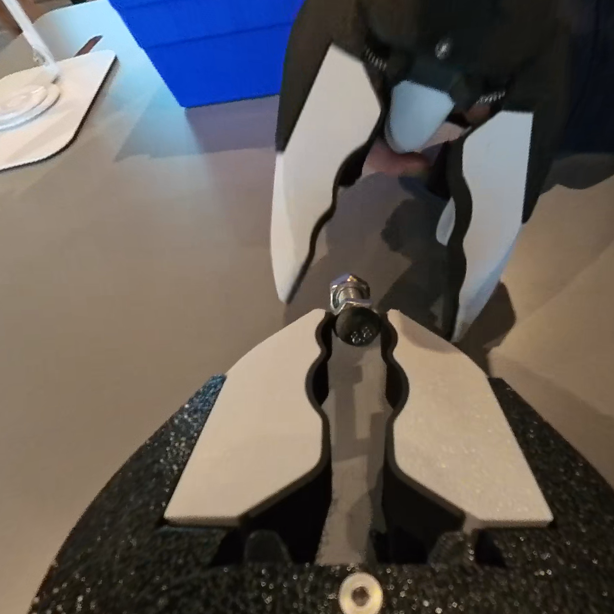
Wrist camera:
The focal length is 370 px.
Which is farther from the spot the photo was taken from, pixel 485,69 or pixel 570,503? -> pixel 485,69
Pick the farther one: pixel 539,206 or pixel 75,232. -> pixel 75,232
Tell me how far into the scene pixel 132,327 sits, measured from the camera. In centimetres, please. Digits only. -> 23.6
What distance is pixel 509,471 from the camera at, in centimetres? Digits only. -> 6.3
